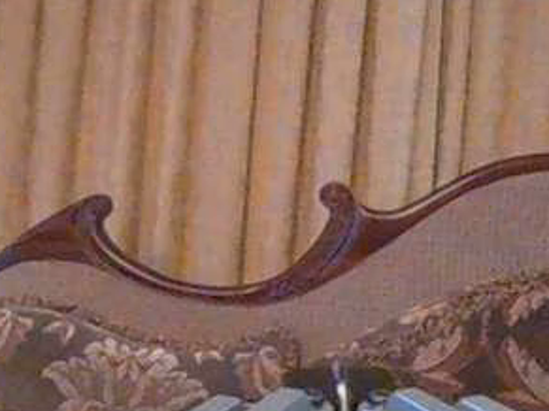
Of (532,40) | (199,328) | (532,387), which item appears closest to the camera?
(532,387)

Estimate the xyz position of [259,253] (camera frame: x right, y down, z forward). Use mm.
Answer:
(-43, 144, 2218)

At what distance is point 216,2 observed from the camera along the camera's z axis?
2.21 metres

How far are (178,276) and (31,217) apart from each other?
527mm

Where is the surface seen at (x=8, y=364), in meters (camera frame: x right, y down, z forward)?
(-0.514, 0.309, 1.442)

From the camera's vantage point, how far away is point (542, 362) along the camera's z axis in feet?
4.22

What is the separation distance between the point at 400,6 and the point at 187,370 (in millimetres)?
1206

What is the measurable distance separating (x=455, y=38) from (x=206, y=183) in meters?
0.84

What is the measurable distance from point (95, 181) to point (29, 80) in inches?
15.34

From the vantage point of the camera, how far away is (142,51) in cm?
224.3

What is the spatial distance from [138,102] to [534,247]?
1.27 m

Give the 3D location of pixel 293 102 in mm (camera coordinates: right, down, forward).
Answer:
(58, -302, 2171)

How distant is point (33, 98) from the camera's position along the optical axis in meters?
2.34

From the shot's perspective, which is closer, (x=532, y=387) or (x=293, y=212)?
(x=532, y=387)

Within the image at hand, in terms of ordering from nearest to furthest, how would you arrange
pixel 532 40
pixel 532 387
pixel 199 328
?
pixel 532 387, pixel 199 328, pixel 532 40

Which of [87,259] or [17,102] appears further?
[17,102]

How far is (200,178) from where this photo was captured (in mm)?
2232

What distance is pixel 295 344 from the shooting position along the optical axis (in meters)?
1.54

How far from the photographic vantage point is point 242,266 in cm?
223.8

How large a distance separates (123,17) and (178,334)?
1.11 m

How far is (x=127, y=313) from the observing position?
1626 millimetres

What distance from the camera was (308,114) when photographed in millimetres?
2173

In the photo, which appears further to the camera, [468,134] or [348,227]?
[468,134]
